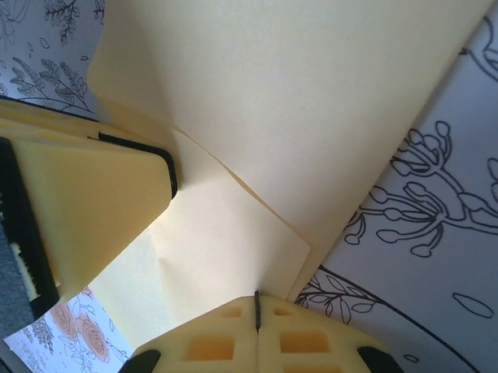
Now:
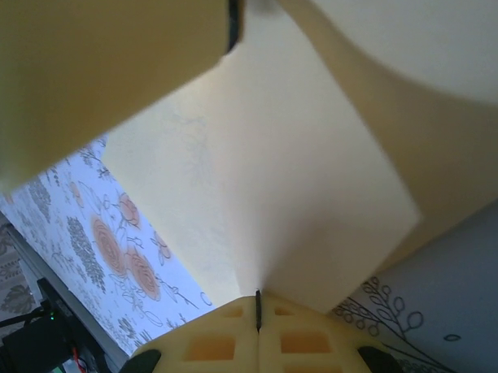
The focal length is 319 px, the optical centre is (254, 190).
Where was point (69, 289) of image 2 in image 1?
[11, 349]
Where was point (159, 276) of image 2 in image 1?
[109, 341]
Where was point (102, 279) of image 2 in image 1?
[50, 340]
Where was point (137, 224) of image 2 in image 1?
[90, 294]
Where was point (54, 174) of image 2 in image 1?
hidden
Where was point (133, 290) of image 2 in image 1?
[82, 352]
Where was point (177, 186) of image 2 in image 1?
[126, 270]
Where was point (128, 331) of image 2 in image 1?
out of view
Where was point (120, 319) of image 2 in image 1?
out of view
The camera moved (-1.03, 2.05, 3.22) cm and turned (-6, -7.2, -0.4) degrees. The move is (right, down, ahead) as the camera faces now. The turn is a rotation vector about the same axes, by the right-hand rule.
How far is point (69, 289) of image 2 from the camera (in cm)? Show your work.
In image 1: (11, 349)
Lens distortion: small
Corrected for the turn = (11, 349) rotated by (6, 7.2, 0.4) degrees = (77, 297)
Shift in x = 77 − 69 = 8 px, too small to triangulate
Depth ≈ 34.2 cm
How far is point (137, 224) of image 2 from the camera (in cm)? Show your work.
In image 1: (90, 294)
Lens distortion: small
Corrected for the turn = (90, 294) rotated by (6, 7.2, 0.4) degrees = (141, 253)
Shift in y = 253 − 224 = 29 px
Pixels from centre = 253 − 190 = 63 px
Depth = (focal length × move down − pixels from centre × move ahead) ÷ shift = (319 × 2.05 − 63 × 3.22) ÷ 29 = (653.95 − 202.86) ÷ 29 = 451.09 ÷ 29 = 15.6 cm
